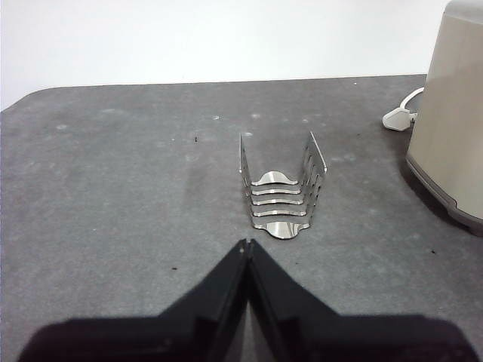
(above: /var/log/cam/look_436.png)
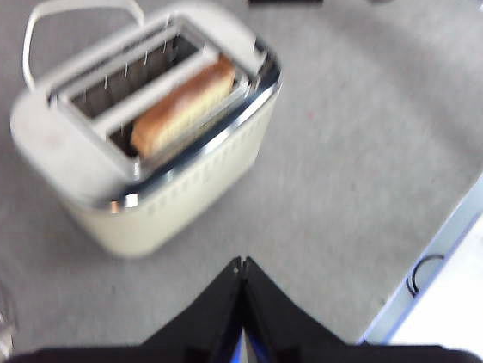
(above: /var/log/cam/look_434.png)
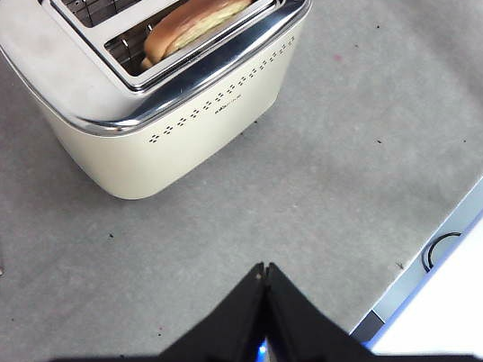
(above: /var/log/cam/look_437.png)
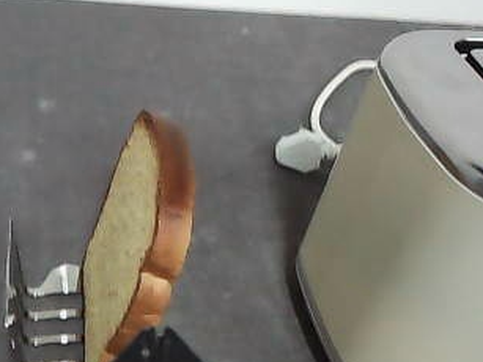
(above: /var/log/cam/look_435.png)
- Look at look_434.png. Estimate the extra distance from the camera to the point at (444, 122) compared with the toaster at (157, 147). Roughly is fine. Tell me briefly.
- Close to 0.29 meters.
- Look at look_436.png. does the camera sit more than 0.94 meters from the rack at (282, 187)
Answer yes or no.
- no
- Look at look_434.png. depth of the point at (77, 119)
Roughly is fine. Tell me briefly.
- 0.34 meters.
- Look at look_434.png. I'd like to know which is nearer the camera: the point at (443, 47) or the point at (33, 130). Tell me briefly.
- It looks like the point at (33, 130) is nearer.
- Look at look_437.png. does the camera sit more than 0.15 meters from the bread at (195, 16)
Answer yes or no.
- yes
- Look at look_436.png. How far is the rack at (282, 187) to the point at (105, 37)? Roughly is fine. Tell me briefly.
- Looks like 0.50 meters.
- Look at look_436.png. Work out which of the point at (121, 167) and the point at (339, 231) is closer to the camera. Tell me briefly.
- The point at (339, 231) is the nearer one.
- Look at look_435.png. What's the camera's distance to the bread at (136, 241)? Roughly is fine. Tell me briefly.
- About 0.34 meters from the camera.
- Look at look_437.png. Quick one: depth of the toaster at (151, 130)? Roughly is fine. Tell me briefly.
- The depth is 0.31 meters.
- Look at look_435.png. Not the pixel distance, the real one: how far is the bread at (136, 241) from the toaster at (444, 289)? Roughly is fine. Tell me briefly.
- Roughly 0.15 meters.
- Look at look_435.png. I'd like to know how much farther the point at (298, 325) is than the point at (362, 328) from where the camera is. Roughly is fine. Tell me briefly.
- It's 0.07 meters deeper.
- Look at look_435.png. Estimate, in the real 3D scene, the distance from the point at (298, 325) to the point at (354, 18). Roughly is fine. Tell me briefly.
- 0.47 meters or so.
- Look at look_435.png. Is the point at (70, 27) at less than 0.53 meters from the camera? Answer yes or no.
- no
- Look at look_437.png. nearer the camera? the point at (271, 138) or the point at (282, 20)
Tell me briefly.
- Going with the point at (282, 20).
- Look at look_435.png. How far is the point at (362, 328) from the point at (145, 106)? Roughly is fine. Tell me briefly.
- 0.30 meters
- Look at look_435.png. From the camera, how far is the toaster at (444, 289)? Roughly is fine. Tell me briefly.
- 0.35 meters.
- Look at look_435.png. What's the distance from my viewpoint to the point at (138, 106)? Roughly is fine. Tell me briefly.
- The depth is 0.61 meters.
